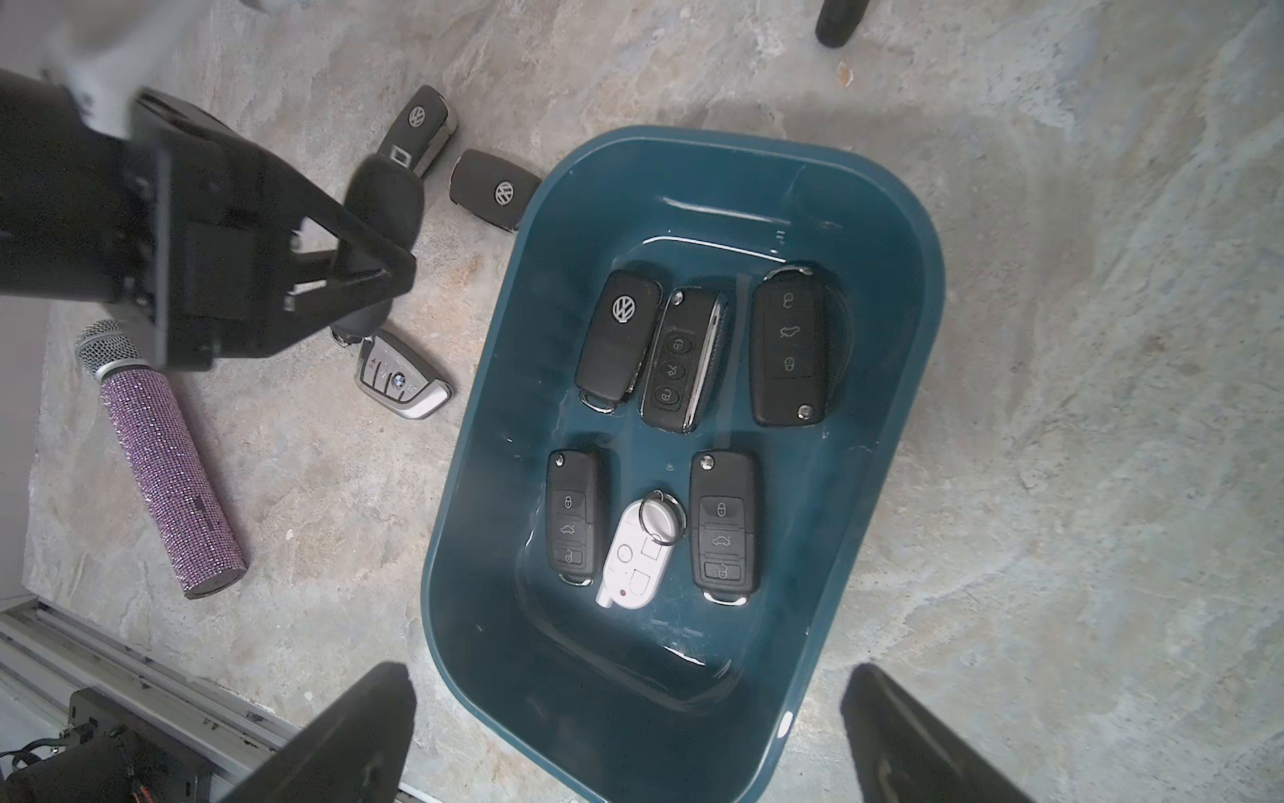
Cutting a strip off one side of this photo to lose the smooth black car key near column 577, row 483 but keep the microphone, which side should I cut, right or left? Right
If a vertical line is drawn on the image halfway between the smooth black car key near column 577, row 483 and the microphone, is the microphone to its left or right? Left
